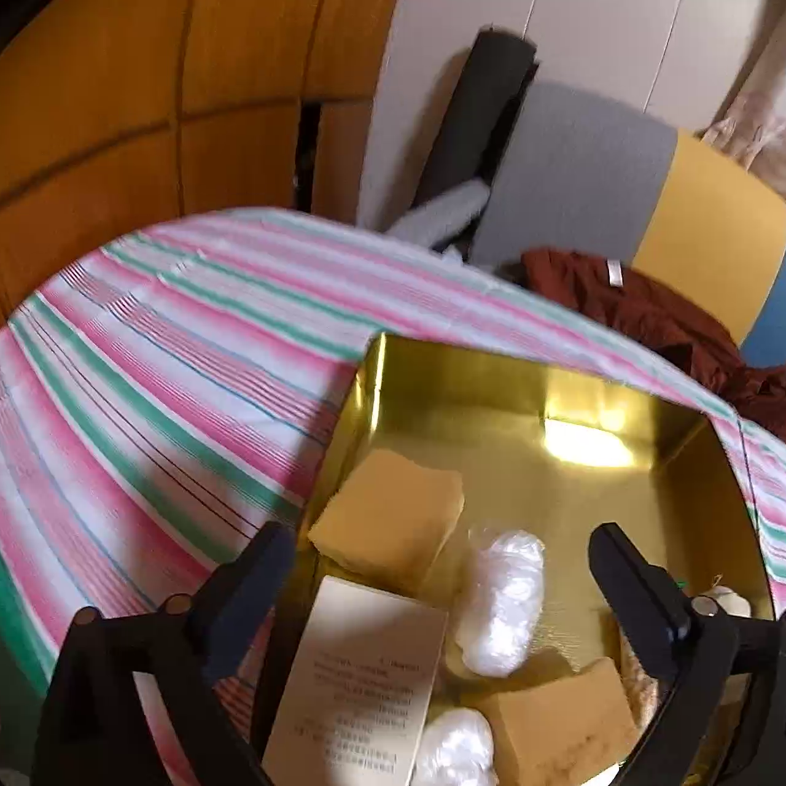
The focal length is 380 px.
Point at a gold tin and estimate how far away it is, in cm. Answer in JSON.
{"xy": [565, 386], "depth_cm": 26.3}
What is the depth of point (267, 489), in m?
0.21
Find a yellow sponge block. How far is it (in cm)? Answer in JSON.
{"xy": [390, 529], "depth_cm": 17.0}
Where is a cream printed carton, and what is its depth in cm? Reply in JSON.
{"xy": [357, 682], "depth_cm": 10.5}
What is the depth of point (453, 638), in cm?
15.7
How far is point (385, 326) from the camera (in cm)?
32.9
